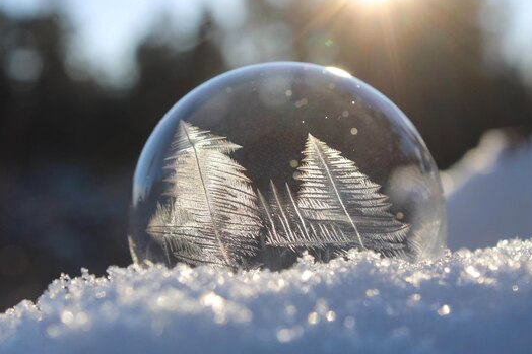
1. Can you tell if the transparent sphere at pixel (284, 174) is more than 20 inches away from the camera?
No
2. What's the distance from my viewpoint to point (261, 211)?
Looks like 9.6 inches.
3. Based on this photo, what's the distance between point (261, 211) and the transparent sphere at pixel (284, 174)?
Around 0.4 inches, point to point.
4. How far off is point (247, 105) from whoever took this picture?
Depth: 10.2 inches.
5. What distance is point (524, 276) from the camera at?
Estimated at 6.9 inches.
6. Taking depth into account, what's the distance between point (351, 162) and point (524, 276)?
About 3.1 inches, straight-line.
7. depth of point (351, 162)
It's 9.9 inches away.
